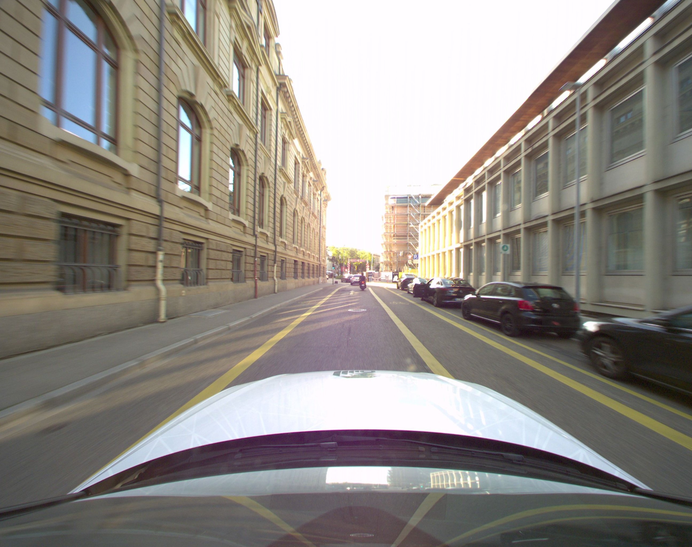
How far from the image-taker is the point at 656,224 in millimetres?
7577

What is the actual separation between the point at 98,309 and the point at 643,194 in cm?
1479

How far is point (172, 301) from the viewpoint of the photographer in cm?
798

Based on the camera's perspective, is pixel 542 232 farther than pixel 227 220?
Yes

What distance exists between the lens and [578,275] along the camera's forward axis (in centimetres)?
1023

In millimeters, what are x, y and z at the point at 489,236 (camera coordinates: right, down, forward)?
(9114, -2308, 17051)

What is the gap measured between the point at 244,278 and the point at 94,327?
8067 mm

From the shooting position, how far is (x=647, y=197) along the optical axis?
7.67 m

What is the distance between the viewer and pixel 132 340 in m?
5.57

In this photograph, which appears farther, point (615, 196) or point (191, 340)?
point (615, 196)

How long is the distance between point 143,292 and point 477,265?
19.4 metres

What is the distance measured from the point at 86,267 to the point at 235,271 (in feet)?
23.3

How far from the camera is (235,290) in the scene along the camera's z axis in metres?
12.1

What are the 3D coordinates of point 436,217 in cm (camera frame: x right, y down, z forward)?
(959, -597, 2890)

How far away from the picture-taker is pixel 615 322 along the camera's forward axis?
13.2 feet

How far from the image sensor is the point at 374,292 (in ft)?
70.3

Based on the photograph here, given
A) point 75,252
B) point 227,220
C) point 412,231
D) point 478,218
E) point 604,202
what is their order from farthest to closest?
1. point 412,231
2. point 478,218
3. point 227,220
4. point 604,202
5. point 75,252

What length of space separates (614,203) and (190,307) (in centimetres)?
1499

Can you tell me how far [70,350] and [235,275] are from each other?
7.77m

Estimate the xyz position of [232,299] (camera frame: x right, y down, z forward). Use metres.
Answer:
(-5.43, 1.24, 11.86)

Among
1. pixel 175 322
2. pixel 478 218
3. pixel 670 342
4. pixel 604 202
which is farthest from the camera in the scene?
pixel 478 218

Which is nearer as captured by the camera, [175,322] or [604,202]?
[175,322]

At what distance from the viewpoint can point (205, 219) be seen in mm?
10140
